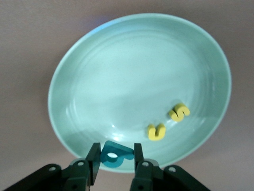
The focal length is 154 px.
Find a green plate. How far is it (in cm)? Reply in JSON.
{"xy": [130, 76], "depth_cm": 17.2}
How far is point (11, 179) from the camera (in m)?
0.228
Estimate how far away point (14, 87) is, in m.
0.163
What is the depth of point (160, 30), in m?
0.146
